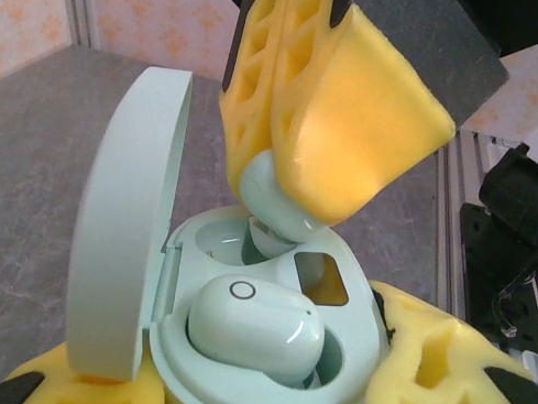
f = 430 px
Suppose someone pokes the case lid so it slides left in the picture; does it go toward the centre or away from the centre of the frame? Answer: away from the centre
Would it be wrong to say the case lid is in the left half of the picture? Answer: no
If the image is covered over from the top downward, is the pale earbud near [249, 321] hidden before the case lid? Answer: no
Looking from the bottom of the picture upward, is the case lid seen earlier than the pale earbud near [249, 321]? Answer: no
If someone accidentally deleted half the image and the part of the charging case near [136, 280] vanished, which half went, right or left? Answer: left
